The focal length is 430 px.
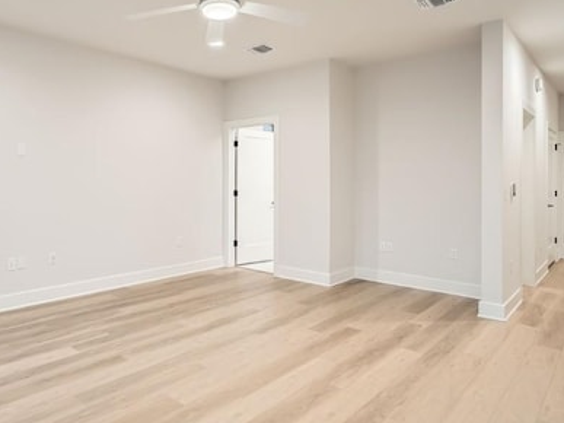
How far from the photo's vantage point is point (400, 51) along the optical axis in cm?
512

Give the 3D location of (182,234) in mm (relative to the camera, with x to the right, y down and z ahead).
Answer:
(-1378, 302, 5853)

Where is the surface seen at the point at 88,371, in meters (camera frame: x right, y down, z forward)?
(-1.32, 1.07, 2.86)

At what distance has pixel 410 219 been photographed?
5.51 metres

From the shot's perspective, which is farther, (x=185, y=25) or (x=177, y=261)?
(x=177, y=261)

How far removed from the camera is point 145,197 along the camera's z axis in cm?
532

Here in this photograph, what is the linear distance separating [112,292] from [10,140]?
1986mm

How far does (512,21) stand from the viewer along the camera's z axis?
419cm

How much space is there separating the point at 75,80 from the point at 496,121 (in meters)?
4.31

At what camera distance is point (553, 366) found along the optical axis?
3.30 m

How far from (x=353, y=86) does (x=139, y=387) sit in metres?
4.53

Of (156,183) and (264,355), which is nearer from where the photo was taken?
(264,355)

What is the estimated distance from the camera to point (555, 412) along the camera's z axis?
268 cm

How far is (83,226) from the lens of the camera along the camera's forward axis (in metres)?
4.68

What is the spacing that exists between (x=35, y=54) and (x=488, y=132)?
455 centimetres

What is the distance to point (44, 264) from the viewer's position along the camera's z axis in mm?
4341

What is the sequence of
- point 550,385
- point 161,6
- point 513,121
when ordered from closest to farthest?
1. point 550,385
2. point 161,6
3. point 513,121

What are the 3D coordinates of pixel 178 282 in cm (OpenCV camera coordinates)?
(-134, 89, 546)

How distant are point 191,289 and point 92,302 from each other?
3.75 feet

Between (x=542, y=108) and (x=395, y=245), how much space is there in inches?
112

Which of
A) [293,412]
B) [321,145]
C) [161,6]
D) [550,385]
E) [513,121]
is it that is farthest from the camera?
[321,145]

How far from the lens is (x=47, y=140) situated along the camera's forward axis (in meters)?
4.29

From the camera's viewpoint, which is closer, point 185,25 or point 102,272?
point 185,25
